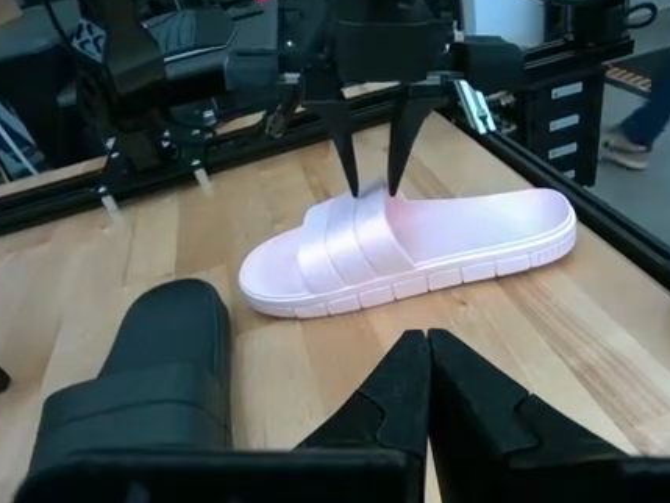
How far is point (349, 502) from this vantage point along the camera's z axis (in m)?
0.034

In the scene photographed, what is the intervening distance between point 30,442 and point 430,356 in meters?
0.338

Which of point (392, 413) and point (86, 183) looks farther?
point (86, 183)

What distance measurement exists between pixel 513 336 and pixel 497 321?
0.017 m

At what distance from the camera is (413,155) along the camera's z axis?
56.1cm

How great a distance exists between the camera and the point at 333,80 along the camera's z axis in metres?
0.312

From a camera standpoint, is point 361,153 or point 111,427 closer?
point 111,427

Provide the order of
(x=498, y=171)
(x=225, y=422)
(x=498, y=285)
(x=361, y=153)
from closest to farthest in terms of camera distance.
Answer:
(x=225, y=422) → (x=498, y=285) → (x=498, y=171) → (x=361, y=153)

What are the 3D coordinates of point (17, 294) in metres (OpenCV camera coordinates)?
(-0.294, 0.041, 0.496)

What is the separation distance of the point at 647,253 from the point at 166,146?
51.8 cm

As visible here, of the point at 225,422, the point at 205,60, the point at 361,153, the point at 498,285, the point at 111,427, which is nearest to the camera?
the point at 111,427

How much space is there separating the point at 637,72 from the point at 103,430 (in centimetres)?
372.1

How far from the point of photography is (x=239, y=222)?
517 mm

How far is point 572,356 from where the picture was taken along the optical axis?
0.283 metres

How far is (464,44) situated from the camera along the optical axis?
0.301 meters

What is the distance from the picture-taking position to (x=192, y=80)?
31.79 inches

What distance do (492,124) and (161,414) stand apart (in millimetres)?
470

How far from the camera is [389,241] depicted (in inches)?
13.25

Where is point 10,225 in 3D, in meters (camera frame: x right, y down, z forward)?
(-0.376, -0.029, 0.622)

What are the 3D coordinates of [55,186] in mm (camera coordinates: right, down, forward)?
(-345, -80, 661)

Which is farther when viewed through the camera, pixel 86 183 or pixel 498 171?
pixel 86 183

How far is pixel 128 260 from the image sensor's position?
0.504 m

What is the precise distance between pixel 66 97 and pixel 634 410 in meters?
0.906
